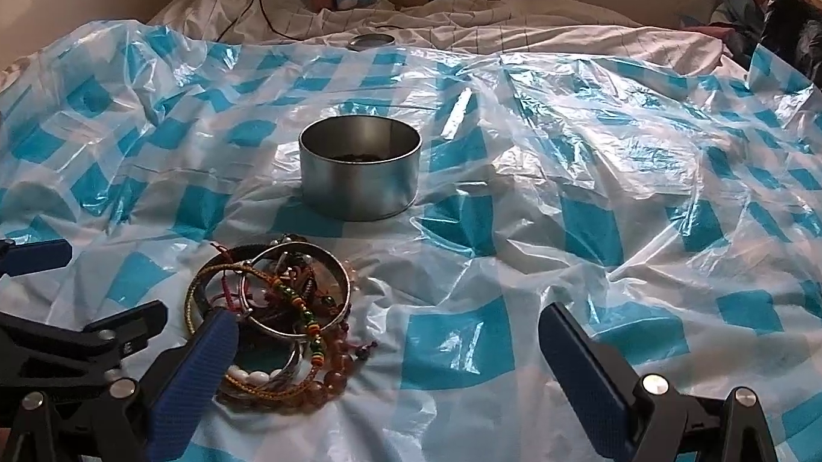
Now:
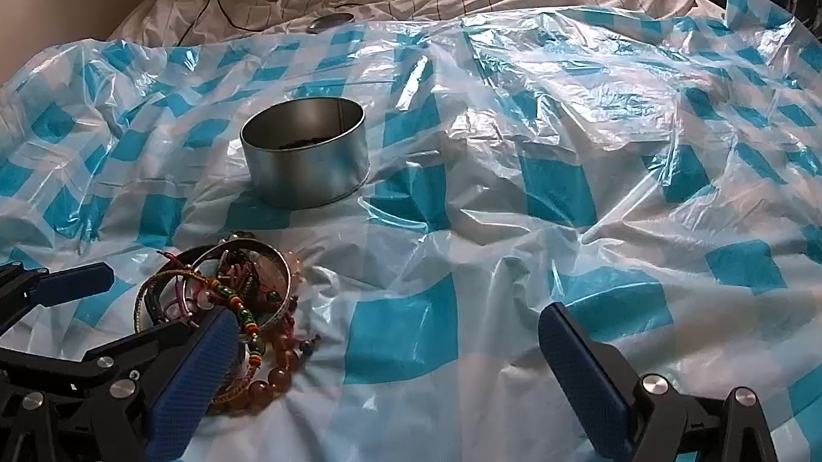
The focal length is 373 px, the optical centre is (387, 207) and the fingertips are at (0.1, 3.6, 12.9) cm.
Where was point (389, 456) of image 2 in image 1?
[450, 454]
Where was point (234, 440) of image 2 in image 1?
[289, 437]
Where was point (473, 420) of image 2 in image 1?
[528, 424]
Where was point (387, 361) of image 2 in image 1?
[443, 370]
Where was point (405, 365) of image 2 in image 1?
[460, 375]
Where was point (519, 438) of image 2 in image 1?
[560, 443]
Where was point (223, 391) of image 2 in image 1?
[276, 389]
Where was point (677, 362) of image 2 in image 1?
[692, 385]
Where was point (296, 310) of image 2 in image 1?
[349, 317]
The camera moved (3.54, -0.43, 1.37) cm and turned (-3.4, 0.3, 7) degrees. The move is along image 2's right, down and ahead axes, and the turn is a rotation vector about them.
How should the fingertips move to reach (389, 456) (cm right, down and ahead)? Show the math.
In image 1: (450, 454)
Lens distortion: too large to triangulate
Estimated depth ≈ 11.3 cm
Right of the camera ≈ 0.1 cm
Down from the camera ≈ 9.0 cm
From the fingertips = (right, down, depth) − fingertips = (0.1, 9.0, 11.3) − (0.1, 3.6, 12.9) = (0.0, 5.4, -1.6) cm
Between the fingers? no
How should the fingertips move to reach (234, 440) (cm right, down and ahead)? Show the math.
In image 1: (289, 437)
Lens distortion: too large to triangulate
Estimated depth ≈ 13.0 cm
Right of the camera ≈ -6.8 cm
Down from the camera ≈ 10.3 cm
From the fingertips = (right, down, depth) − fingertips = (-6.8, 10.3, 13.0) − (0.1, 3.6, 12.9) = (-6.9, 6.7, 0.1) cm
Between the fingers? no
